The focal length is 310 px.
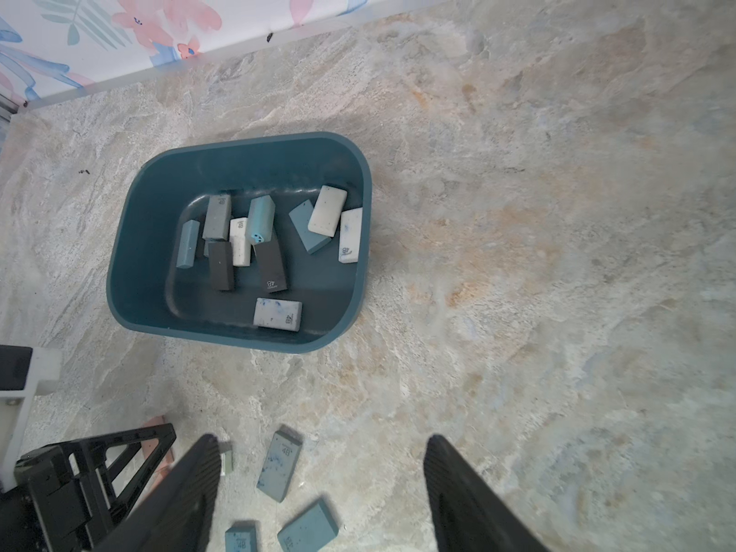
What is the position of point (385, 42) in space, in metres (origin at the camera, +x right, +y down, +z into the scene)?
(0.016, -0.231, 0.334)

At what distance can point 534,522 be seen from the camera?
22.4 cm

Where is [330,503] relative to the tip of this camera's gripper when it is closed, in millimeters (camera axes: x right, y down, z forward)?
(-18, 120, 152)

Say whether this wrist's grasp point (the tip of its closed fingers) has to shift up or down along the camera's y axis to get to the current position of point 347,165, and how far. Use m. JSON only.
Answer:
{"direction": "up", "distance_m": 0.138}

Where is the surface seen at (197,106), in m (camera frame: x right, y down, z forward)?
(-0.219, -0.202, 0.370)

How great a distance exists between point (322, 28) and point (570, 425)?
0.44 metres

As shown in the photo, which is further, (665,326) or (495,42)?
(495,42)

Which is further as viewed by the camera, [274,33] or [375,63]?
[274,33]

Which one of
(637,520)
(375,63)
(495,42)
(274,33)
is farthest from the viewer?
(274,33)

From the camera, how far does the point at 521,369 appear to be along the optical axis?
246 millimetres

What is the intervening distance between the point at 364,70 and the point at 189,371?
0.34 m

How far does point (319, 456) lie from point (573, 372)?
199 mm

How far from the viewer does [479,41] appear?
1.027 ft

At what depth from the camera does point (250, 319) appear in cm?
28.8

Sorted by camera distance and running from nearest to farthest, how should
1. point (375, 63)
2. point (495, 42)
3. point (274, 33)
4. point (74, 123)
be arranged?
point (495, 42), point (375, 63), point (274, 33), point (74, 123)

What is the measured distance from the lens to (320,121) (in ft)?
1.07

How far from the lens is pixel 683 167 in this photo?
0.26 meters

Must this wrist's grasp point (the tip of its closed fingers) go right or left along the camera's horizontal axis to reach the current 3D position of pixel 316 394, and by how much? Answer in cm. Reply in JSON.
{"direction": "left", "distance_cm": 3.3}

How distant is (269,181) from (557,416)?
298 mm

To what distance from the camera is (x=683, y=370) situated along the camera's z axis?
0.23 m

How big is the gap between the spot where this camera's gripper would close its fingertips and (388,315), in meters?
0.18

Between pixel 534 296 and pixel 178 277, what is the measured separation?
0.34 metres

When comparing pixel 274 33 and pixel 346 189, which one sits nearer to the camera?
pixel 346 189

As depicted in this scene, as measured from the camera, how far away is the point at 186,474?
70 mm

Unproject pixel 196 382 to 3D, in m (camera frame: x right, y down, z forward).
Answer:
(-0.172, 0.100, 0.288)

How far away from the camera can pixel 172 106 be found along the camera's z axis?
378 millimetres

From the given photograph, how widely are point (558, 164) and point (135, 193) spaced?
0.38m
